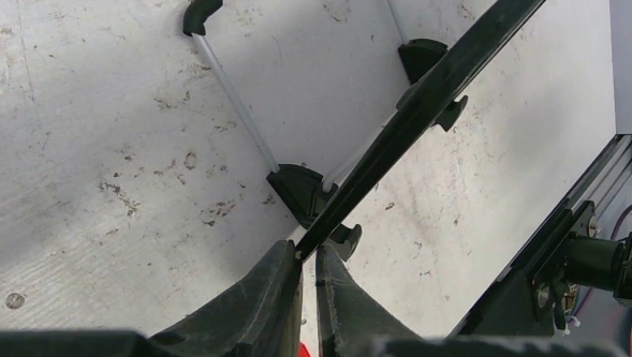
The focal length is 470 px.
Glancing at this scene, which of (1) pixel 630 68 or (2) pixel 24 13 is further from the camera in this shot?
(1) pixel 630 68

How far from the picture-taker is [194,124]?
24.2 centimetres

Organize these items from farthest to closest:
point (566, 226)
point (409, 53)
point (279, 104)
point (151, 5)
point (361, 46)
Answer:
point (566, 226)
point (409, 53)
point (361, 46)
point (279, 104)
point (151, 5)

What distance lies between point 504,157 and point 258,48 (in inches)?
12.04

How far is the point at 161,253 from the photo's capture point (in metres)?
0.234

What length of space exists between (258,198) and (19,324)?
130 millimetres

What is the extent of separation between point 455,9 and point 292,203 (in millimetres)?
230

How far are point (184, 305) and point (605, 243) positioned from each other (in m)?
0.511

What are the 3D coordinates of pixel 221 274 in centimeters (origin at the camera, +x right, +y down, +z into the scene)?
(-5.3, 5.4, 25.8)

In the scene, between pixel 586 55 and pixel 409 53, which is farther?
pixel 586 55

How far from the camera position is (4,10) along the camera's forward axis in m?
0.185

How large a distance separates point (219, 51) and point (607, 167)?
0.623 m

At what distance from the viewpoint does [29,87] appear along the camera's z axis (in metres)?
0.192

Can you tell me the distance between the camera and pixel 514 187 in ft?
1.597

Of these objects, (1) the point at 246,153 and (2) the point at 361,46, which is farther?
(2) the point at 361,46

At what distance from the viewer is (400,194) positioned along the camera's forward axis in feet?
1.178

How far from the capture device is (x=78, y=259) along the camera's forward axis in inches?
8.21

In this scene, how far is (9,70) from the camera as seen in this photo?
18.7 cm

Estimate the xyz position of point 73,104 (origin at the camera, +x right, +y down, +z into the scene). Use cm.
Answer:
(-10.5, -3.2, 20.3)

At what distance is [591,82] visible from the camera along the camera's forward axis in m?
0.609

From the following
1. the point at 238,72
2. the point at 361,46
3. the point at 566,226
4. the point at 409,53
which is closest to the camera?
the point at 238,72

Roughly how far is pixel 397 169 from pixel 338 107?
0.251 feet

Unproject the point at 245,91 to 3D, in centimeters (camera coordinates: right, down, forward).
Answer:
(-3.9, -4.8, 26.0)
